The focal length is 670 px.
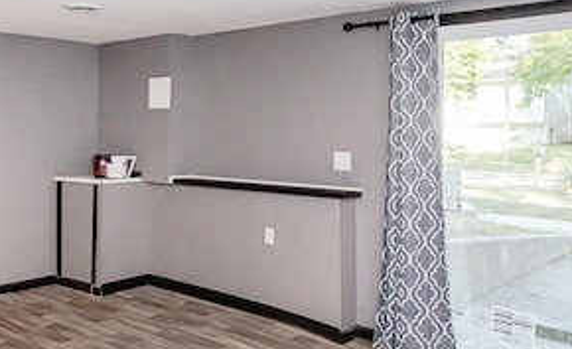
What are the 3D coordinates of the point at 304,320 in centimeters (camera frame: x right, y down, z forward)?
(11, 100, 464)

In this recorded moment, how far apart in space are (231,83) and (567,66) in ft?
7.69

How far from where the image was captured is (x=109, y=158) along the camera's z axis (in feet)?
18.0

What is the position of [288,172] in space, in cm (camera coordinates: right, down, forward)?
(1, -1, 489)

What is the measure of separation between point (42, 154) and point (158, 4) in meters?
2.10

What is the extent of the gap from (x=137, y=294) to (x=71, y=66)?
81.4 inches

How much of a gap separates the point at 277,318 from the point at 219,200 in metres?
1.01

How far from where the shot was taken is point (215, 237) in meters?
5.19

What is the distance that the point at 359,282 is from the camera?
4566mm

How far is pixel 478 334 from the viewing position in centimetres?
417

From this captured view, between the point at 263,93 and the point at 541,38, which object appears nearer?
the point at 541,38

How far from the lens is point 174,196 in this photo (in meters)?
5.49

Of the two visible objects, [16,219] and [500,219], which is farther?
[16,219]

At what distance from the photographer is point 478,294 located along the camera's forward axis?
421cm

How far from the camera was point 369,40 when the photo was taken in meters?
4.40

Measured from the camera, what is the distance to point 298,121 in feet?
15.7

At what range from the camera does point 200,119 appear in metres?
5.44

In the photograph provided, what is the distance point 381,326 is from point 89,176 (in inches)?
113

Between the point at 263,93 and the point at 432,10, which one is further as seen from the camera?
the point at 263,93

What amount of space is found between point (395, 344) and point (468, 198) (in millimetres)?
987

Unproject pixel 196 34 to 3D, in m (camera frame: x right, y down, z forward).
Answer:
(-0.73, -1.13, 5.32)
